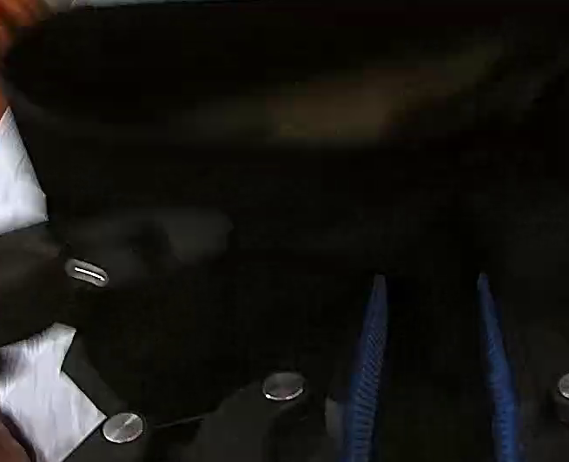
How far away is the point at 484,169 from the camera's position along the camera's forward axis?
19.5 centimetres

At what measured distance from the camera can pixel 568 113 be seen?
0.181 meters

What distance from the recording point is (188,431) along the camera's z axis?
0.084 metres

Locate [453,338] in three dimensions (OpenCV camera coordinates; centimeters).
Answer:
(5.8, 3.9, 18.1)

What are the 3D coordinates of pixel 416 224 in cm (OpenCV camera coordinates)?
(5.0, -0.2, 20.1)

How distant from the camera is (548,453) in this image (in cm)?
6.6

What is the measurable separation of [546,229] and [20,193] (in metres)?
0.627

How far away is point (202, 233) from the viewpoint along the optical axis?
157 millimetres

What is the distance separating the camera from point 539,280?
0.566ft

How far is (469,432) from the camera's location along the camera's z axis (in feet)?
0.547

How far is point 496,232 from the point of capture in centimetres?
18.6

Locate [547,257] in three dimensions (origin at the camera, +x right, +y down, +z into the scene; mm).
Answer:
(92, 11, 173)

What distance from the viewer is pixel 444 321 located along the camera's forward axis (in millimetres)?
185
